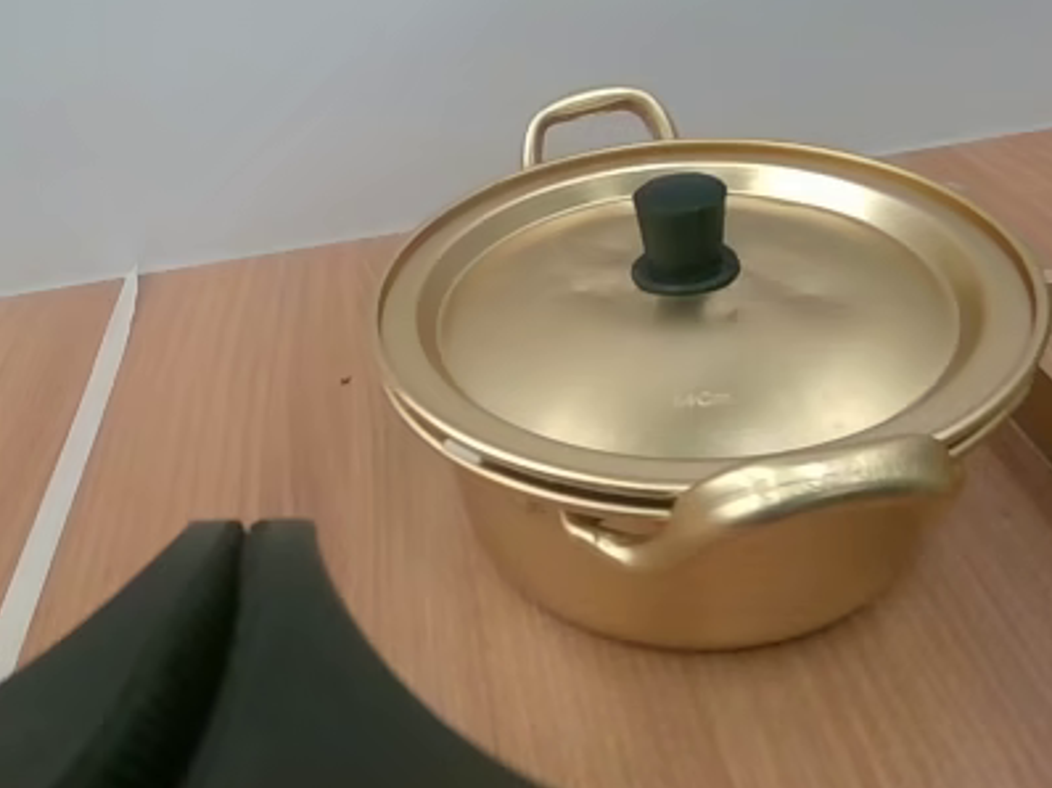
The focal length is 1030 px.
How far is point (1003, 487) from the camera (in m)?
0.294
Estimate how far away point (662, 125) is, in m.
0.355
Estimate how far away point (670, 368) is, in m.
0.248
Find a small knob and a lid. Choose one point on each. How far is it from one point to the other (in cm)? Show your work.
Small knob: pixel (680, 231), depth ≈ 26.0 cm
Lid: pixel (781, 331), depth ≈ 25.2 cm
Gap across the image ≈ 3.4 cm
Depth gap = 26.0 − 25.2 = 0.8 cm
Total distance = √(gap across the image² + depth gap²) = √(3.4² + 0.8²) = 3.5 cm
